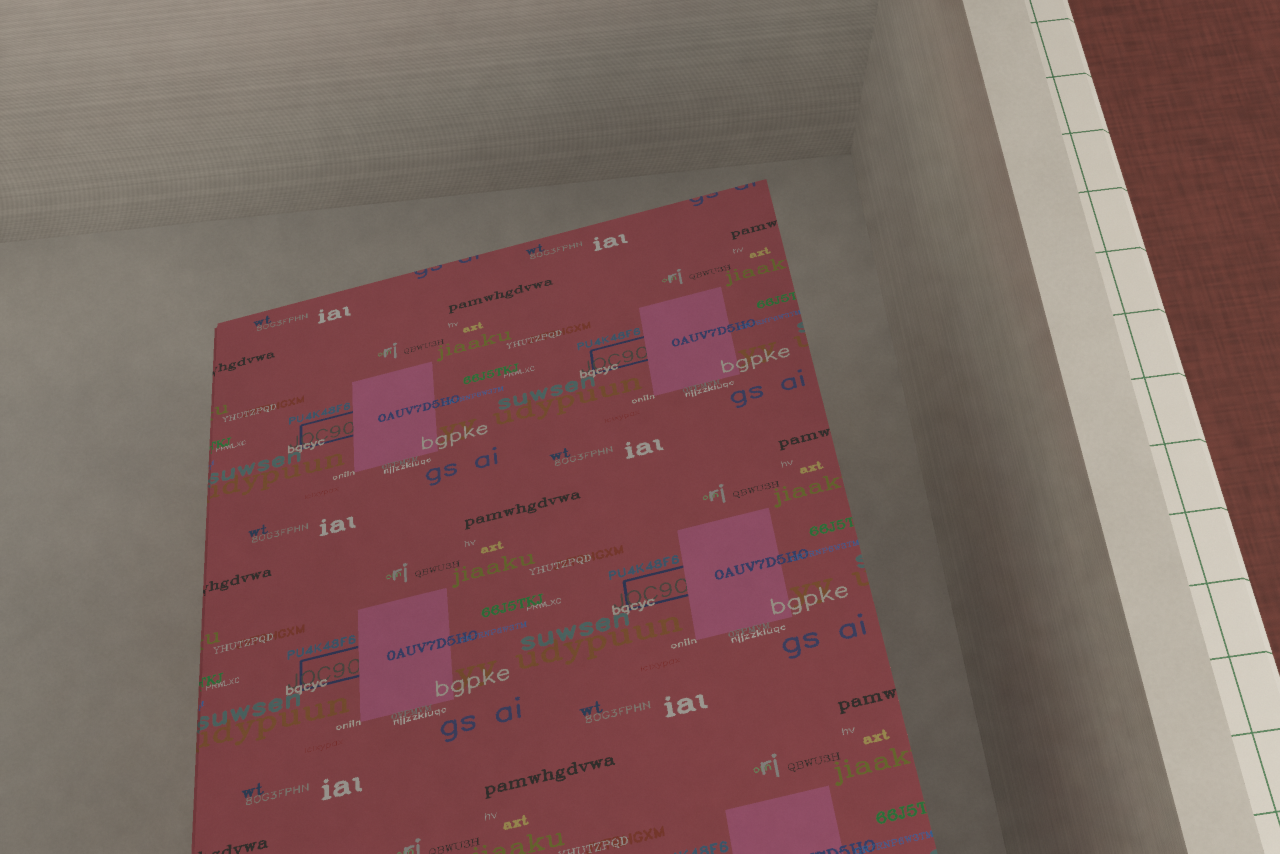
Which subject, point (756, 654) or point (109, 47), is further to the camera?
point (109, 47)

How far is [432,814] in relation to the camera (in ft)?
1.11

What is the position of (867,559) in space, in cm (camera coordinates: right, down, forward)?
(5.1, 3.0, 46.3)

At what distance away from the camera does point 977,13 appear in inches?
15.26

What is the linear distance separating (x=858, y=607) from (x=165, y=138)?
214 mm

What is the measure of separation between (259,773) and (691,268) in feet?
0.43

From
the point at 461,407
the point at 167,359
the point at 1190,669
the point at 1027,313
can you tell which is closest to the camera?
the point at 1190,669

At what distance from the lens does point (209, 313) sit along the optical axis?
0.49 meters

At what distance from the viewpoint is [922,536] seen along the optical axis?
0.47 meters

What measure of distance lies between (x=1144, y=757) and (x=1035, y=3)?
0.881 feet

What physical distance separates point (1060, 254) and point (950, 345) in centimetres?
7.0

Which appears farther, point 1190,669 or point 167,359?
point 167,359

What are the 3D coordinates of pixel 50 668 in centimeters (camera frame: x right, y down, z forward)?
(-12.8, 5.2, 44.8)

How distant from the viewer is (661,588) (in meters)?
0.36

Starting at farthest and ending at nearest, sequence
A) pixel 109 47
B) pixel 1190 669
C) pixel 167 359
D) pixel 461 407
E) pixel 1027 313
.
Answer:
pixel 167 359, pixel 109 47, pixel 461 407, pixel 1027 313, pixel 1190 669

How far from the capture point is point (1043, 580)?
379 mm

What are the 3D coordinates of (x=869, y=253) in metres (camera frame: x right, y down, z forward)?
(0.056, -0.042, 0.501)

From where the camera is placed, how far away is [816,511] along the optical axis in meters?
0.36

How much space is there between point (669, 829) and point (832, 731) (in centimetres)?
3.0

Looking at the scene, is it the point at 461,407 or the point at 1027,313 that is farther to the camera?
the point at 461,407

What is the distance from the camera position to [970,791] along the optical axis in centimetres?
43.9

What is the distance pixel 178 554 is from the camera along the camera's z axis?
46.1 cm

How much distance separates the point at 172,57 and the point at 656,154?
12.0cm
